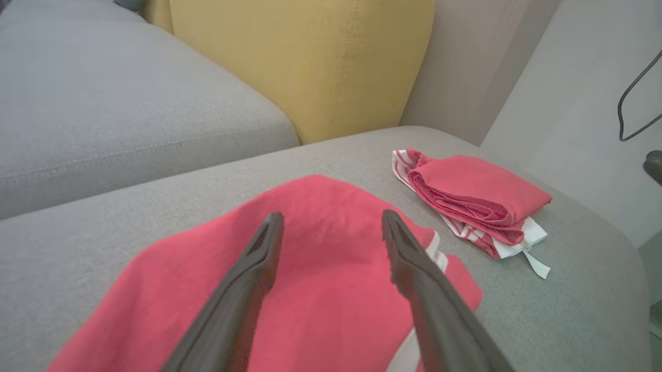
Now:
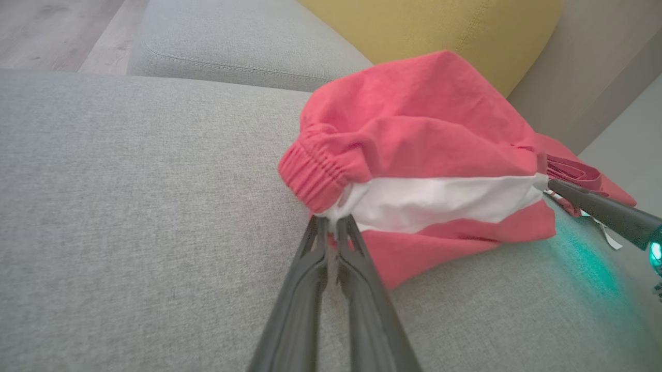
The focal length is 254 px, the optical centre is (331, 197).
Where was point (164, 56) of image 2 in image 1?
out of view
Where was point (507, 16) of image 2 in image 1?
[381, 23]
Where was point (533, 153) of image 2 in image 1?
hidden
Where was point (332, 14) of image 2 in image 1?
[211, 44]
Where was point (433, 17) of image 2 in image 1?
[307, 38]
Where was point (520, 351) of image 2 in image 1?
out of view
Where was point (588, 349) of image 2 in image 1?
out of view
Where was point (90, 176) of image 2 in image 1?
out of view
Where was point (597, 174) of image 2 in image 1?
[505, 207]
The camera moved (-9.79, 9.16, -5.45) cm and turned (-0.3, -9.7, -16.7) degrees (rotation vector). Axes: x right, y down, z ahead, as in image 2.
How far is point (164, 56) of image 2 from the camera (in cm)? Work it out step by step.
Same point in image 1: out of view, so can't triangulate
Depth ≈ 39.9 cm
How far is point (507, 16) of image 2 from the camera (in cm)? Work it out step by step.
Same point in image 1: (381, 23)
Lens distortion: too large to triangulate
Depth ≈ 50.4 cm
